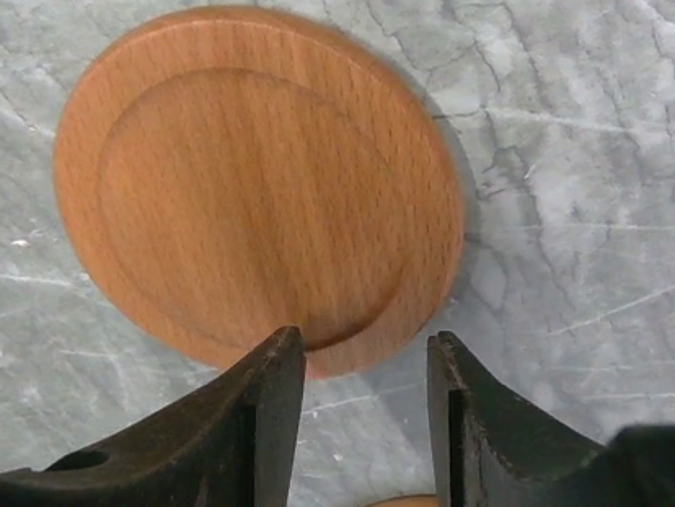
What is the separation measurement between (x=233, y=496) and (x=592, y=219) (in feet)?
0.298

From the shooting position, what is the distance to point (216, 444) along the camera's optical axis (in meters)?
0.083

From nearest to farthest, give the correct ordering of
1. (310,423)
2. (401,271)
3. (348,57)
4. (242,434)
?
(242,434)
(348,57)
(401,271)
(310,423)

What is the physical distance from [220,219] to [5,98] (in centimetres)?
5.3

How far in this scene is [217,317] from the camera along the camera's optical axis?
0.527 feet

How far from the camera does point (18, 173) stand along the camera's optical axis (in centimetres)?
15.5

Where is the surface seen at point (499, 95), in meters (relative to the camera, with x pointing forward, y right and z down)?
(0.123, 0.032, -0.031)

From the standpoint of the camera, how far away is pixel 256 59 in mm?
124

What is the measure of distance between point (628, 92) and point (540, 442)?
0.242 feet

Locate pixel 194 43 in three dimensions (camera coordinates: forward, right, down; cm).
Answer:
(12.4, -2.7, -4.0)

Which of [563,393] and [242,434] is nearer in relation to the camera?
[242,434]

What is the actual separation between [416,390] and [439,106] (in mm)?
78

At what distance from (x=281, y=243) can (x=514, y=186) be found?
5.3 cm

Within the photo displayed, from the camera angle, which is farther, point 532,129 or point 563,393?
point 563,393

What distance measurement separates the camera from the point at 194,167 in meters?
0.140

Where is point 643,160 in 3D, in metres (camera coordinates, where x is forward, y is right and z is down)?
(0.124, 0.061, -0.019)

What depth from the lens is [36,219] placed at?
161 millimetres

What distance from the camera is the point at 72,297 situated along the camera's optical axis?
17.3cm

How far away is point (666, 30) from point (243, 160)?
0.085 m

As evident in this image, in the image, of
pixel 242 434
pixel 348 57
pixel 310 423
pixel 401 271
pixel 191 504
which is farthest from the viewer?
pixel 310 423

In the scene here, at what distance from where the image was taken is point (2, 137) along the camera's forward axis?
150 mm

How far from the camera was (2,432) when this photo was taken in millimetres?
210

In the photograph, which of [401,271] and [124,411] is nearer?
[401,271]
